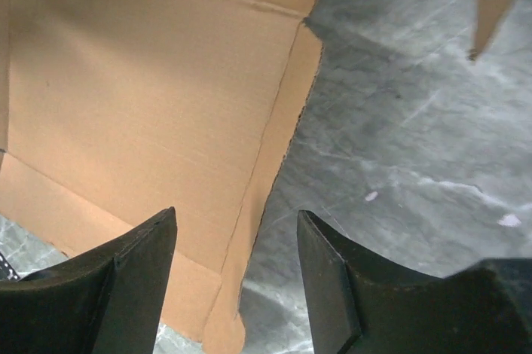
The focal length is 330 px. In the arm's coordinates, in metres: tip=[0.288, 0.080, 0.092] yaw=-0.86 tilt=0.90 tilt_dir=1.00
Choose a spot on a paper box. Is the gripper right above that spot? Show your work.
Paper box: at (133, 96)
Spot straight below the gripper: (282, 201)
Offset right in the image: about -0.106 m
Offset up in the image: about 0.076 m
Image right, in the arm's axes = (cos(yaw), sin(yaw)) = (cos(-0.86), sin(-0.86)) = (0.652, -0.758)
Image up, in the arm's axes = (-sin(yaw), cos(yaw)) = (0.758, 0.652)
Move = offset right * image right + offset up * image up = -0.106 * (0.652, -0.758) + 0.076 * (0.758, 0.652) = (-0.012, 0.130) m
Target = tip + move = (0.288, 0.080) + (-0.012, 0.130) = (0.276, 0.210) m
Length of the move = sqrt((-0.012)^2 + 0.130^2) = 0.131 m
Lined up (within 0.02 m)? 0.131 >= 0.02, so no
